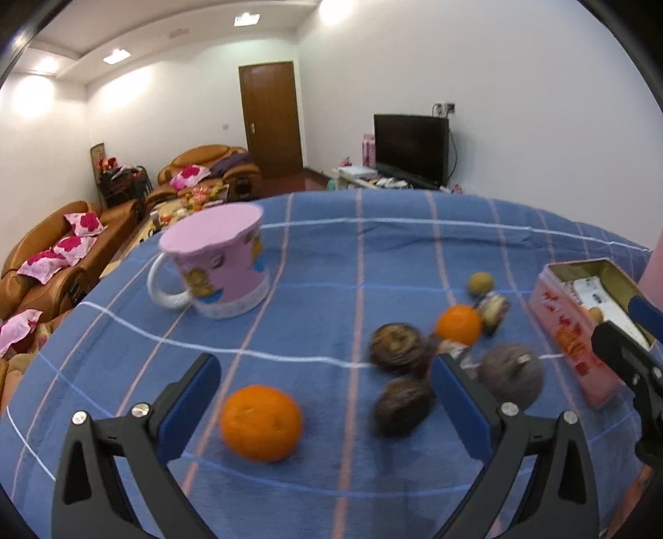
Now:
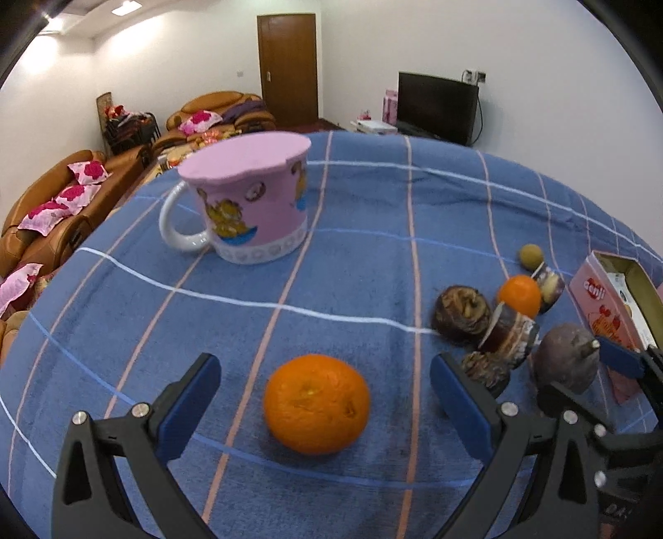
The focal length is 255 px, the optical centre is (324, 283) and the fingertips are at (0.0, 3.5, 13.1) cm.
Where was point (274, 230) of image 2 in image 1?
[238, 290]
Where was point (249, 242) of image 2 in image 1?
[219, 300]
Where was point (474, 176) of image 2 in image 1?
[420, 217]
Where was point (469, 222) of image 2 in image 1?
[416, 262]
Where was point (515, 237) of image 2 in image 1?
[465, 267]
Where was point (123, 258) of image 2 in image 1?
[119, 312]
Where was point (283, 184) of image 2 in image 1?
[238, 253]
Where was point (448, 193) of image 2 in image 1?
[397, 238]
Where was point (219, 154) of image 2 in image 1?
[190, 230]
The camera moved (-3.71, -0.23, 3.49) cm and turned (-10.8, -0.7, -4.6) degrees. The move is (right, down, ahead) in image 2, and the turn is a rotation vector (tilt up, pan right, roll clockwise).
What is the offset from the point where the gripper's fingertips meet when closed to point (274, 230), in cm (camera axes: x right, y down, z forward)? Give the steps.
Same point in image 1: (238, 290)
Lens distortion: too large to triangulate
Estimated depth: about 17.8 cm
Right of the camera = (x - centre x) * depth / focal length = (274 - 324) * 17.8 / 255 = -3.5 cm
Down from the camera = (y - centre y) * depth / focal length = (230 - 283) * 17.8 / 255 = -3.7 cm
From the fingertips = (right, down, depth) - fingertips = (-3.5, -3.7, 17.8) - (0.0, 3.5, 13.1) = (-3.5, -7.2, 4.7) cm
Between the fingers? no
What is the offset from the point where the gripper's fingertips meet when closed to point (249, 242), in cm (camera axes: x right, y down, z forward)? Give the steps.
Same point in image 1: (219, 300)
Lens distortion: too large to triangulate
Estimated depth: about 17.7 cm
Right of the camera: about -5.4 cm
Down from the camera: about -3.0 cm
From the fingertips = (right, down, depth) - fingertips = (-5.4, -3.0, 17.7) - (0.0, 3.5, 13.1) = (-5.4, -6.5, 4.6) cm
Between the fingers? no
